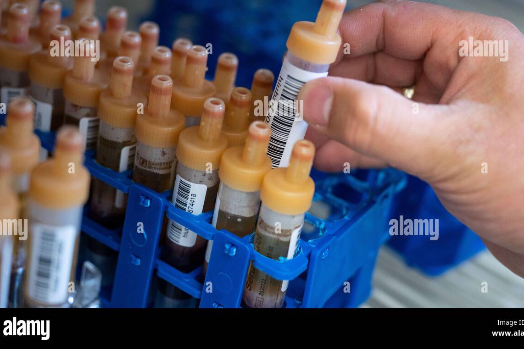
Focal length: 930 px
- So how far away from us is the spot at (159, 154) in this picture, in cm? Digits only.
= 31.9
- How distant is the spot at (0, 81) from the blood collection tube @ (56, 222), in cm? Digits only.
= 10.5
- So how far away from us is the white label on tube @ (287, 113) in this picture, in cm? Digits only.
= 31.4
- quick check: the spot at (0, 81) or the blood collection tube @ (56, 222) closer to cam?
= blood collection tube @ (56, 222)
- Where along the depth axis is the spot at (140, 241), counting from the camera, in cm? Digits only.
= 31.8
